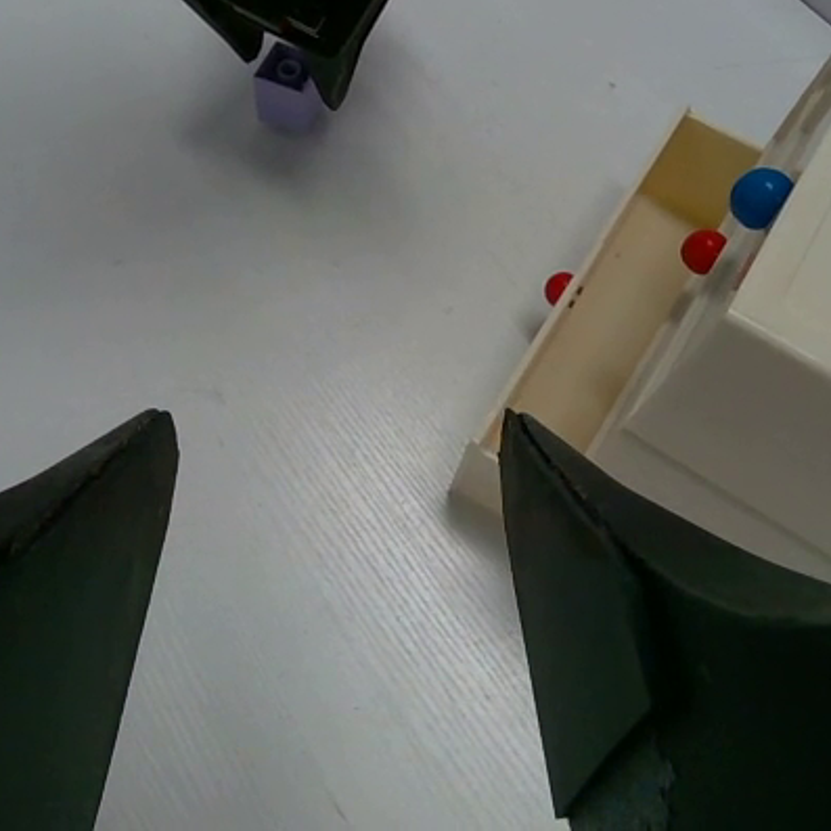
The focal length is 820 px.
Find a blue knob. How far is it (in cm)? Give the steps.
Location: (758, 193)
Endpoints: (743, 223), (772, 170)
Size in pixels = √((772 − 743)² + (223 − 170)²) = 60 px
True size ≈ 1.8 cm
Distance = focal length × true size ÷ size in pixels = 820 × 1.8 ÷ 60 = 24.6 cm
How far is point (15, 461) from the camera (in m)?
0.41
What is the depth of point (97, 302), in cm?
45.5
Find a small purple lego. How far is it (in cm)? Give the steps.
Location: (289, 103)
Endpoints: (267, 54), (300, 133)
Size in pixels = √((300 − 267)² + (133 − 54)²) = 86 px
True size ≈ 5.0 cm
Distance = focal length × true size ÷ size in pixels = 820 × 5.0 ÷ 86 = 47.7 cm
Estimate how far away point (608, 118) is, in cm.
52.1
